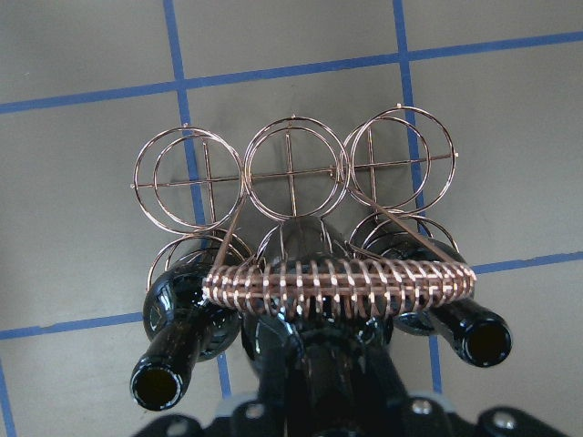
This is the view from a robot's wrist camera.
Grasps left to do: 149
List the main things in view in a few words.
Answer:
Wire basket, bottles, gripper, tiled surface
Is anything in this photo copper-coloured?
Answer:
Yes, there is copper-coloured metal in view.
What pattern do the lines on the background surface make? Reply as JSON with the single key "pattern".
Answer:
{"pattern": "grid"}
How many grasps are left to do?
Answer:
There are 149 grasps left to do.
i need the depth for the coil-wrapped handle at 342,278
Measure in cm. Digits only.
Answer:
14
